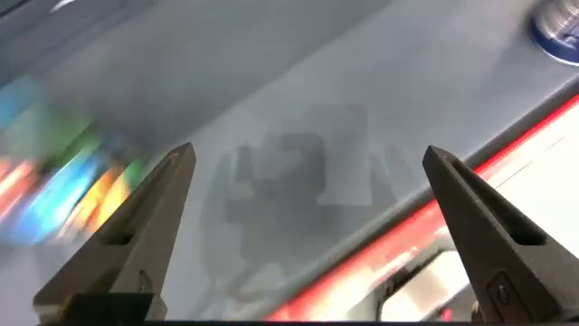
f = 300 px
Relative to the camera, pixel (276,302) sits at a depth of 18.1 cm.
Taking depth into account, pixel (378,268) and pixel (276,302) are 6.8 cm apart.
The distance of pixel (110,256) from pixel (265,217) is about 13.3 cm.
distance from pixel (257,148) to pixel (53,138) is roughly 11.8 cm
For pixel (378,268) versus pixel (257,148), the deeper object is pixel (257,148).
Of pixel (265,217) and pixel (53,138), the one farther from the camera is pixel (265,217).
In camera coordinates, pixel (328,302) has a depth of 18.1 cm.
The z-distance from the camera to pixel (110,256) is 6.9 cm.
